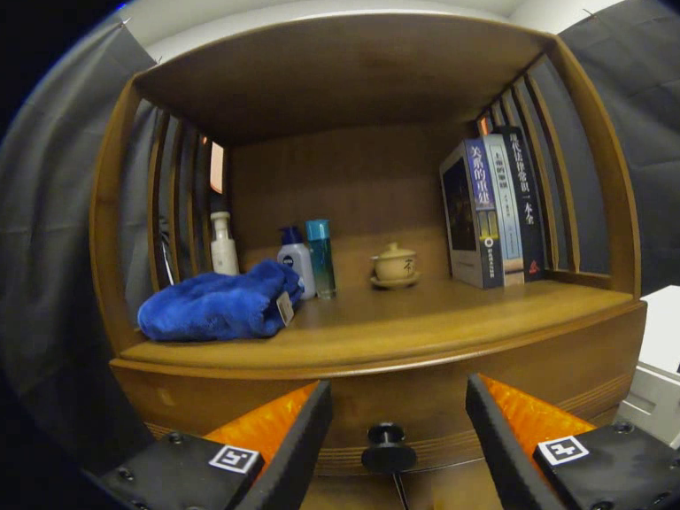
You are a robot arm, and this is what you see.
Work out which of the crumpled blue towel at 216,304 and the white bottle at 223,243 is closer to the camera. the crumpled blue towel
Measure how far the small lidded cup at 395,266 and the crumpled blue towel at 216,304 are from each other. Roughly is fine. 31 centimeters
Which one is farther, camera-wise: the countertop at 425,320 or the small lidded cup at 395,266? the small lidded cup
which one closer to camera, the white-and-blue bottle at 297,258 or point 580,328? point 580,328
